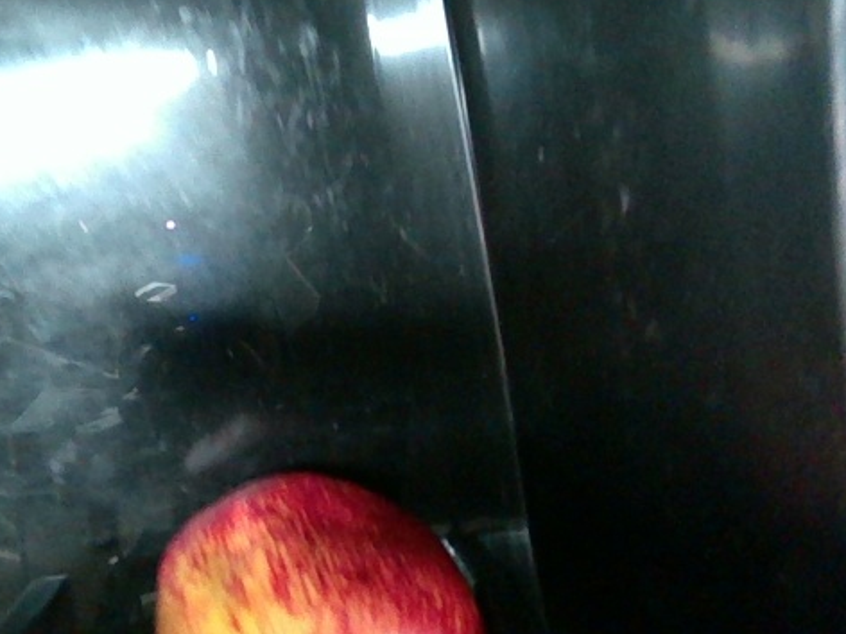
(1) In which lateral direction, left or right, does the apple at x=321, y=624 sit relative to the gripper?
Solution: right
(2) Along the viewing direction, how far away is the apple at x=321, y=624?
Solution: 0.11 metres
